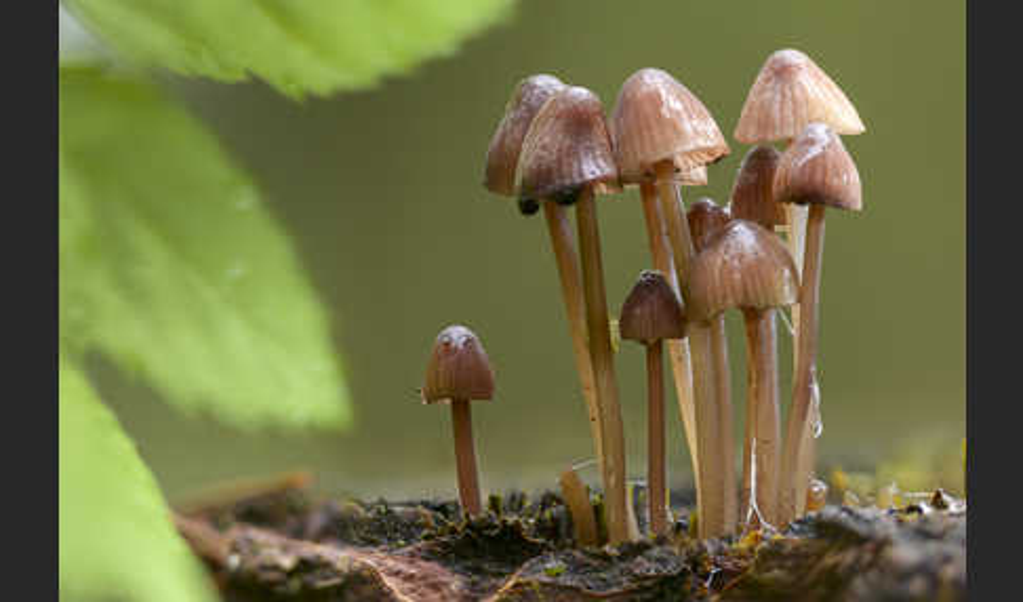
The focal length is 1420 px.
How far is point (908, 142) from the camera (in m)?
0.323
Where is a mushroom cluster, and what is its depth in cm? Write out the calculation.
Location: (680, 278)
Opposite edges: (668, 531), (680, 85)
Span in the image = √((680 − 668)² + (531 − 85)²) = 446 px
Physical span ≈ 8.1 cm
Distance = focal length × physical span ÷ span in the image = 1420 × 8.1 ÷ 446 = 25.8 cm
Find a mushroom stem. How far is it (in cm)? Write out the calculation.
Location: (699, 377)
Opposite edges: (670, 163), (725, 533)
Span in the image = √((725 − 670)² + (533 − 163)²) = 374 px
Physical span ≈ 7.0 cm
Distance = focal length × physical span ÷ span in the image = 1420 × 7.0 ÷ 374 = 26.6 cm
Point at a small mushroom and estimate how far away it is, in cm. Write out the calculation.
Location: (662, 167)
Opposite edges: (653, 70), (716, 533)
Span in the image = √((716 − 653)² + (533 − 70)²) = 467 px
Physical span ≈ 8.1 cm
Distance = focal length × physical span ÷ span in the image = 1420 × 8.1 ÷ 467 = 24.6 cm
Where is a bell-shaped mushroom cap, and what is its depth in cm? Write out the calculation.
Location: (794, 102)
Opposite edges: (744, 106), (847, 99)
Span in the image = √((847 − 744)² + (106 − 99)²) = 103 px
Physical span ≈ 1.9 cm
Distance = focal length × physical span ÷ span in the image = 1420 × 1.9 ÷ 103 = 26.2 cm
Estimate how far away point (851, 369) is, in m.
0.340
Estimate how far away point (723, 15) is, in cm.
31.2
